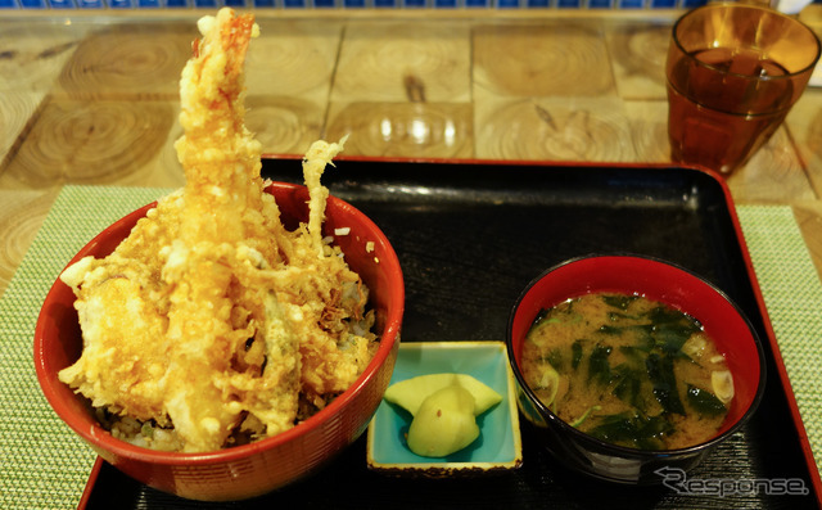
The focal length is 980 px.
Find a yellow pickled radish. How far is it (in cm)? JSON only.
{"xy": [443, 423], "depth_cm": 43.8}
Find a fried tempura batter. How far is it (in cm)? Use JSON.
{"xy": [221, 283], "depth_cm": 38.4}
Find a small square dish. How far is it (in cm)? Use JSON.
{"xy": [489, 423], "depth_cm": 46.3}
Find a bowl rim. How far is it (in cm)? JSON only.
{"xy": [254, 446], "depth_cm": 36.7}
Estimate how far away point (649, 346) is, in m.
0.469
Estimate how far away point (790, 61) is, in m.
0.616
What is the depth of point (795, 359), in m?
0.510
